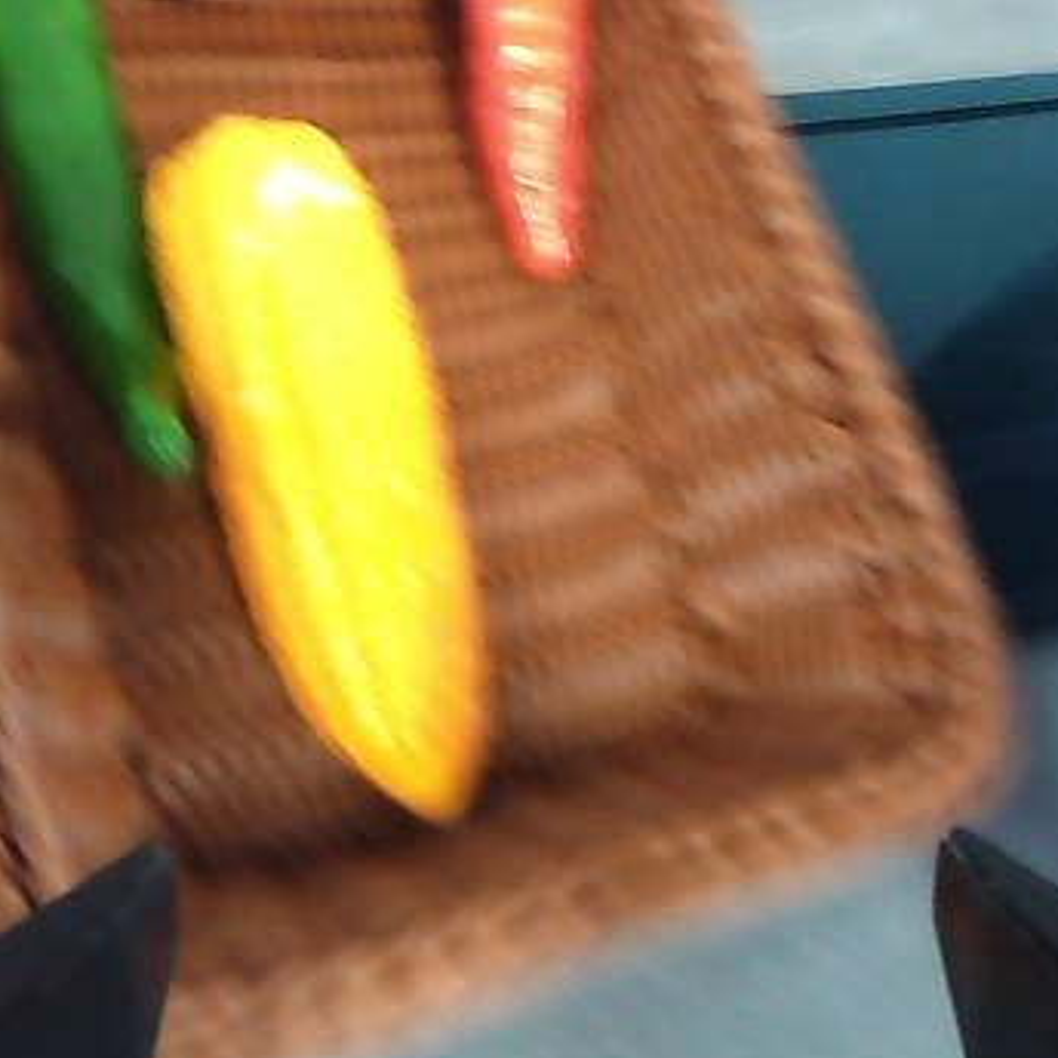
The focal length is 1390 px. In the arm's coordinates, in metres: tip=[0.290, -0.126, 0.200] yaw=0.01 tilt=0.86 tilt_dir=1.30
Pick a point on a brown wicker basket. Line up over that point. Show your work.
Brown wicker basket: pixel (745, 647)
Going straight down, the gripper lands at: (354, 1034)
Offset right in the picture ≈ 0.091 m
Offset up in the picture ≈ 0.090 m
Picture right, in the arm's axes = (cos(yaw), sin(yaw)) = (cos(0.01), sin(0.01)) = (1.000, 0.010)
Picture up, in the arm's axes = (-sin(yaw), cos(yaw)) = (-0.010, 1.000)
Move = offset right · picture right + offset up · picture up = 0.091 · (1.000, 0.010) + 0.090 · (-0.010, 1.000) = (0.090, 0.091) m
Target = tip + move = (0.290, -0.126) + (0.090, 0.091) = (0.380, -0.035) m
Distance to move = √(0.090² + 0.091²) = 0.128 m
Lined up to begin with (within 0.02 m)? 0.128 ≥ 0.02, so no
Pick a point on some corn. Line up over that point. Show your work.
Corn: pixel (302, 355)
Going straight down, the gripper lands at: (354, 1034)
Offset right in the picture ≈ -0.018 m
Offset up in the picture ≈ 0.123 m
Picture right, in the arm's axes = (cos(yaw), sin(yaw)) = (cos(0.01), sin(0.01)) = (1.000, 0.010)
Picture up, in the arm's axes = (-sin(yaw), cos(yaw)) = (-0.010, 1.000)
Move = offset right · picture right + offset up · picture up = -0.018 · (1.000, 0.010) + 0.123 · (-0.010, 1.000) = (-0.019, 0.123) m
Target = tip + move = (0.290, -0.126) + (-0.019, 0.123) = (0.271, -0.003) m
Distance to move = √((-0.019)² + 0.123²) = 0.124 m
Lined up to begin with (within 0.02 m)? 0.124 ≥ 0.02, so no
